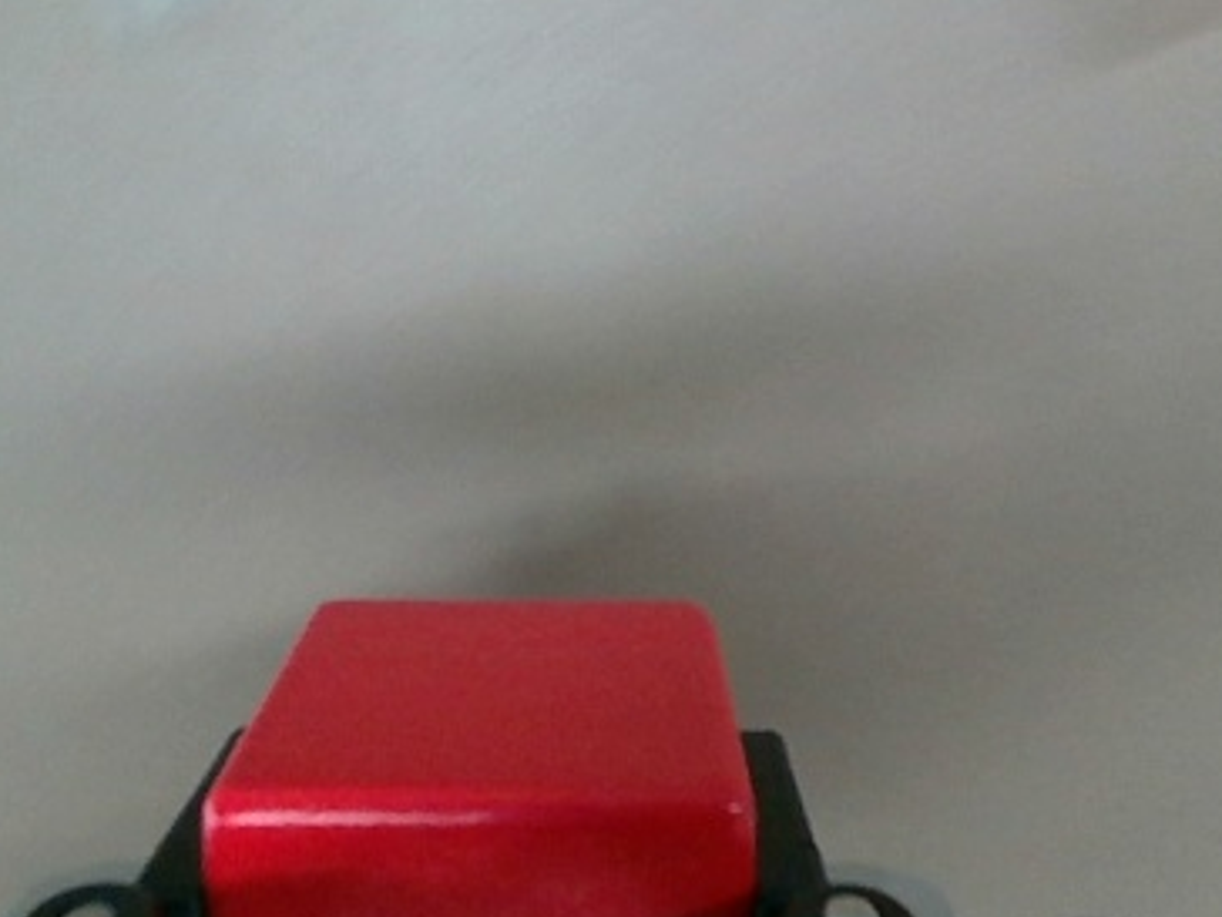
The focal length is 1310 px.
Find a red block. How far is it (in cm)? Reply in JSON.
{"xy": [481, 811], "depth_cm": 11.1}
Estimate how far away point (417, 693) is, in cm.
12.9
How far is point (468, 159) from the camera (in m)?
0.275
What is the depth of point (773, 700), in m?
0.287
